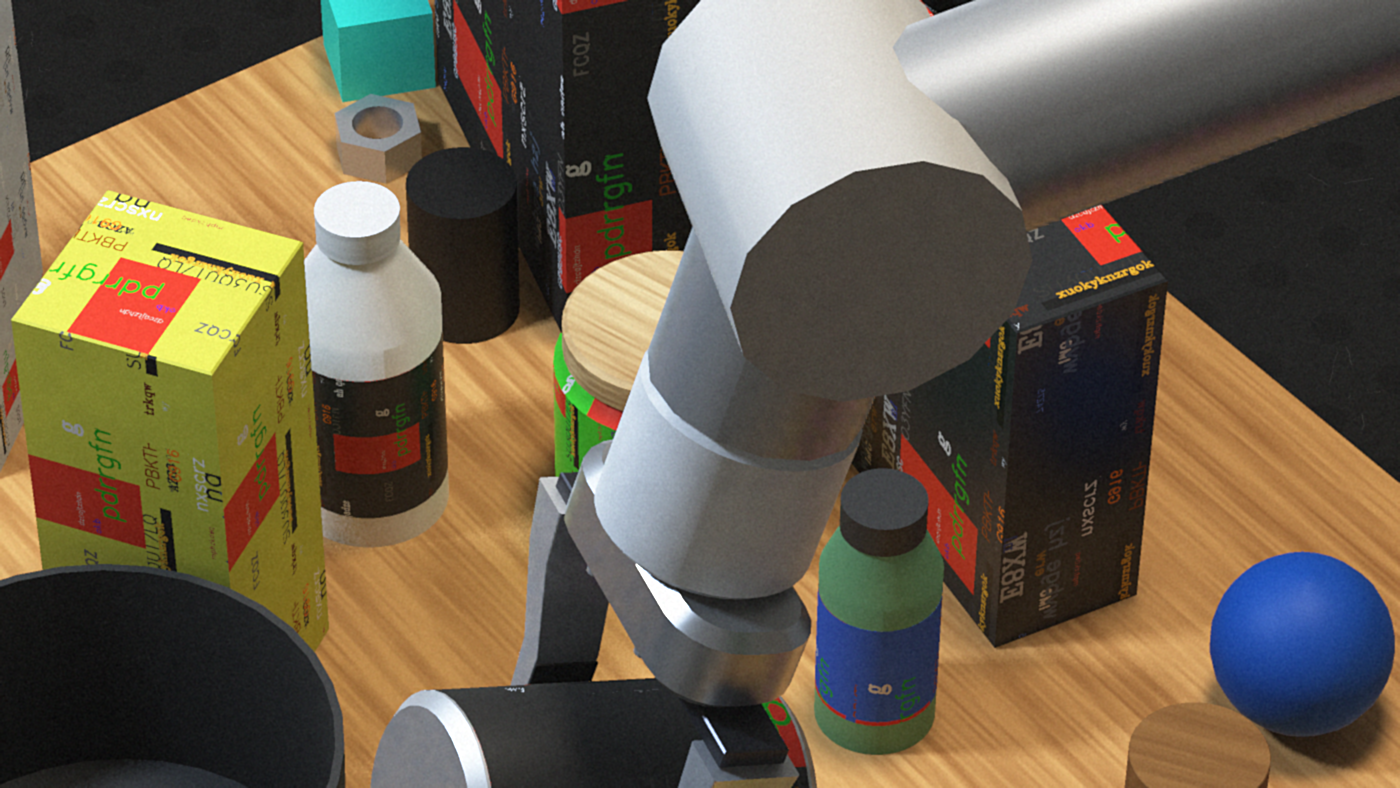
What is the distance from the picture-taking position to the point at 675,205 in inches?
69.99

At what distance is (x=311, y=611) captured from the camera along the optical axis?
1.67 metres

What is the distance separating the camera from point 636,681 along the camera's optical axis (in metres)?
1.34

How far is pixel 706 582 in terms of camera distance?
4.100ft

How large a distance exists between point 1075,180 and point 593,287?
51.7cm

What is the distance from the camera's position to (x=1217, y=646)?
1638 millimetres

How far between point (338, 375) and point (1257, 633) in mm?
337

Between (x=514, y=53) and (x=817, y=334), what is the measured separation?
24.13 inches

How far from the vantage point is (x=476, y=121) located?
6.142 feet

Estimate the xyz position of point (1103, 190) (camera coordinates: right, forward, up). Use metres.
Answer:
(0.103, 1.198, 0.052)

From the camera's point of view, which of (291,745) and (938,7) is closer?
(291,745)

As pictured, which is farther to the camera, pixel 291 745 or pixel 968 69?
pixel 291 745

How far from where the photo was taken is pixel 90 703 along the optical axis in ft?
5.33

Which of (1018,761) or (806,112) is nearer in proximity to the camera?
(806,112)

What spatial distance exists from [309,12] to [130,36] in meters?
0.12

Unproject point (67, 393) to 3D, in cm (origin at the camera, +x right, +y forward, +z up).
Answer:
(-21.0, 155.3, 0.0)

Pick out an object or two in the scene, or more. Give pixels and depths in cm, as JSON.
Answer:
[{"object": "ball", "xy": [1302, 644], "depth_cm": 161.6}, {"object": "nut", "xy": [378, 138], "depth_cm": 189.9}]

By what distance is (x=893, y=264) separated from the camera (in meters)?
1.18
